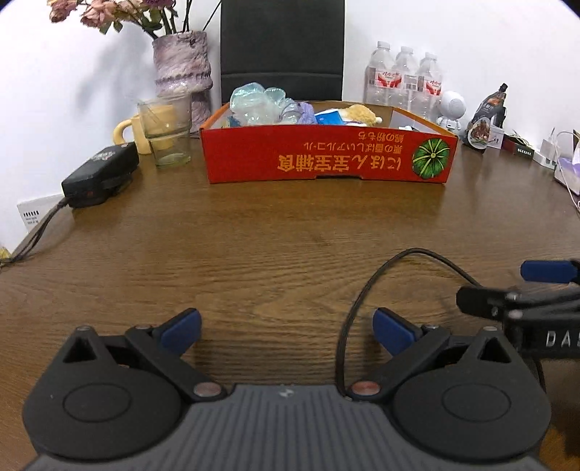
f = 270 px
### Which is farther away in this picture, the black adapter seen at (100, 174) or the wooden table seen at (272, 254)?
black adapter

### Which is farther away in this picture, the blue tube seen at (328, 118) or the red cardboard box seen at (326, 159)?
blue tube

### Which is farther away in this picture, the purple vase seen at (181, 65) or the spot at (437, 60)?
spot at (437, 60)

### Which is farther away in this picture, the spot at (380, 205) or the spot at (95, 118)?
spot at (95, 118)

### Which is farther away in this picture, the spot at (486, 134) or the spot at (116, 165)?
spot at (486, 134)

### Which is farther away in this picture, the spot at (215, 157) or the spot at (170, 144)?
spot at (170, 144)

### How far off is the black adapter seen at (100, 174) from the spot at (95, 118) (metres)? Digits only.
0.513

